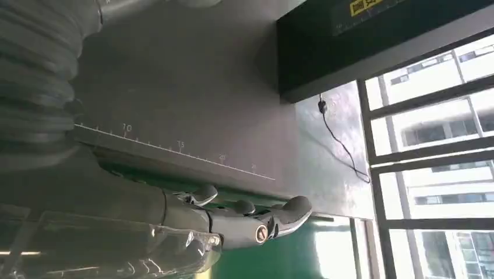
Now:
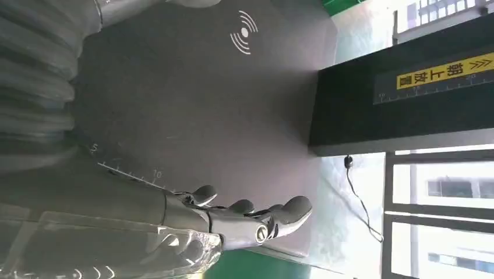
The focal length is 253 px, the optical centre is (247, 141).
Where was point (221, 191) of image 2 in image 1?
[197, 140]
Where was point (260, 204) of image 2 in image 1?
[242, 152]
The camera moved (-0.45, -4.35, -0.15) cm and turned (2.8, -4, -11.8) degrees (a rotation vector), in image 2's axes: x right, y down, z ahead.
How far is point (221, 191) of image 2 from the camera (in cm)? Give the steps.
Same point in image 1: (197, 140)
Lens distortion: small
Without the rotation = (197, 140) rotated by (-2.8, 4, 11.8) degrees = (215, 144)
Disparity in y = 144 − 191 = -47 px
Pixels from centre = 144 − 141 = 3 px
Depth = (focal length × move down − pixels from centre × move ahead) / disparity = (253 × (-4.35) − 3 × (-0.15)) / (-47) = (-1100.55 − (-0.45)) / (-47) = -1100.1 / (-47) = 23.4 cm
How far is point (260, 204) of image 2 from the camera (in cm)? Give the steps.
Same point in image 1: (242, 152)
Lens distortion: small
Without the rotation = (242, 152) rotated by (-2.8, 4, 11.8) degrees = (256, 165)
Disparity in y = 165 − 204 = -39 px
Pixels from centre = 165 − 141 = 24 px
Depth = (focal length × move down − pixels from centre × move ahead) / disparity = (253 × (-4.35) − 24 × (-0.15)) / (-39) = (-1100.55 − (-3.6)) / (-39) = -1096.95 / (-39) = 28.1 cm
